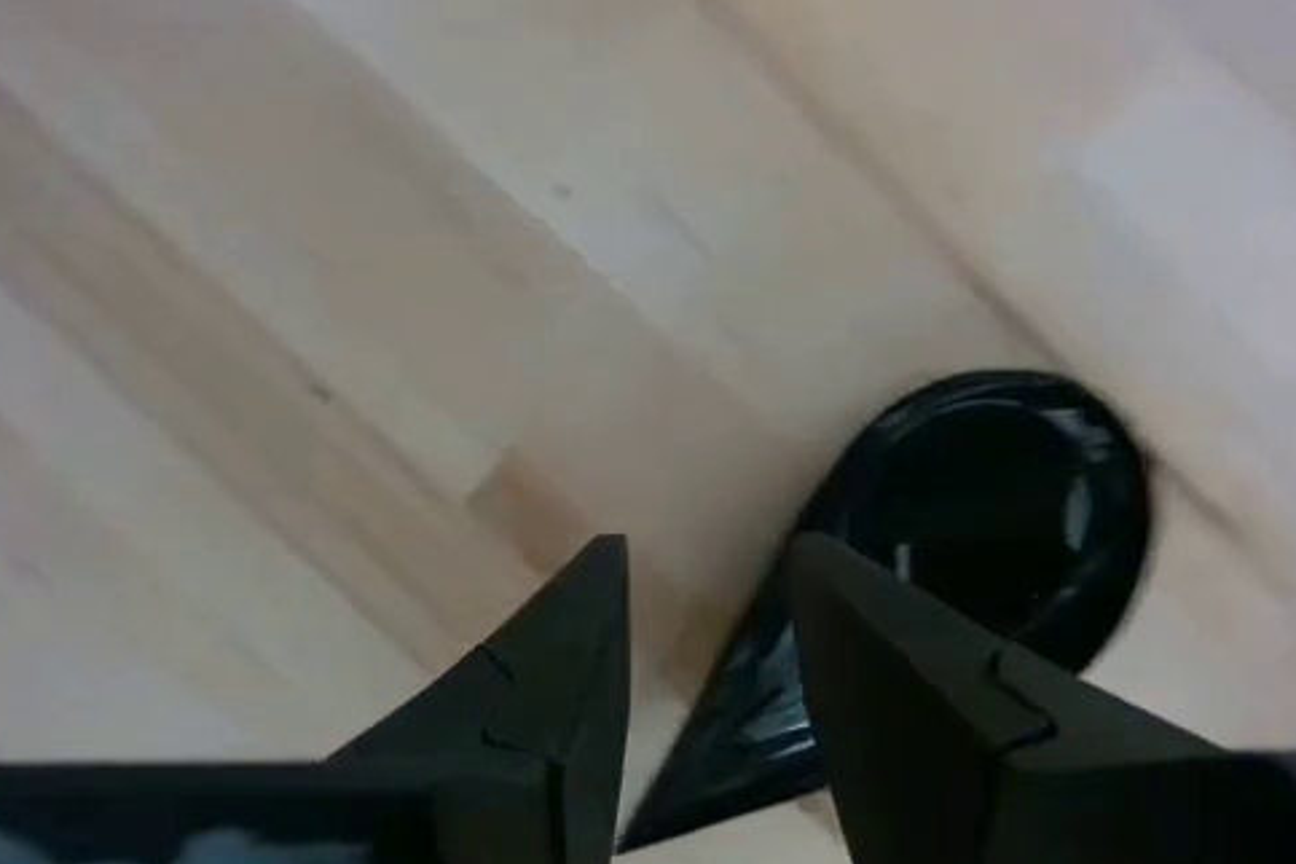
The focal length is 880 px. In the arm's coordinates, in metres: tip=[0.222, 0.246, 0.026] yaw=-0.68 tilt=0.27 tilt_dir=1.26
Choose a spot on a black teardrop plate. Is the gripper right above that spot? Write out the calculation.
Black teardrop plate: at (983, 492)
Going straight down, the gripper lands at: (736, 532)
Offset right in the picture ~ 0.035 m
Offset up in the picture ~ 0.008 m
Picture right, in the arm's axes = (cos(yaw), sin(yaw)) = (cos(-0.68), sin(-0.68)) = (0.778, -0.629)
Picture up, in the arm's axes = (-sin(yaw), cos(yaw)) = (0.629, 0.778)
Move = offset right * picture right + offset up * picture up = 0.035 * (0.778, -0.629) + 0.008 * (0.629, 0.778) = (0.032, -0.016) m
Goal = tip + move = (0.222, 0.246) + (0.032, -0.016) = (0.254, 0.230) m
Distance to move = sqrt(0.032**2 + (-0.016)**2) = 0.036 m
Lined up (within 0.02 m)? 0.036 >= 0.02, so no
